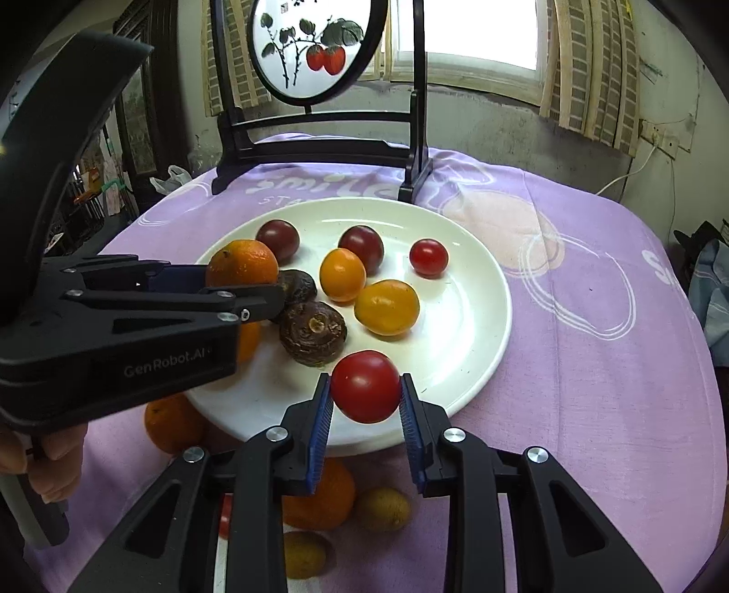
If you measured from the camera, would the white plate at (465,319) or the red cherry tomato at (366,387) be closer?
the red cherry tomato
If you measured from the camera, would the round painted screen at (319,119) or the orange mandarin at (242,262) be closer?
the orange mandarin
If you measured from the camera, would the spot at (355,429) or the spot at (508,305) be closer?
the spot at (355,429)
If you measured from the camera, would the spot at (275,449) or the spot at (262,518) be closer?
the spot at (262,518)
